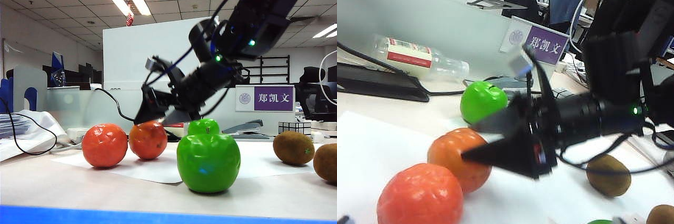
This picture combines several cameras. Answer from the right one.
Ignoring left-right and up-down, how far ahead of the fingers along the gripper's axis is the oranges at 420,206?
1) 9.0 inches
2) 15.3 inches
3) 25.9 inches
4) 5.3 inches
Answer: 4
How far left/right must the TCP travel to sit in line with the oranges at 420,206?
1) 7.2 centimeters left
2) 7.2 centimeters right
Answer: 1
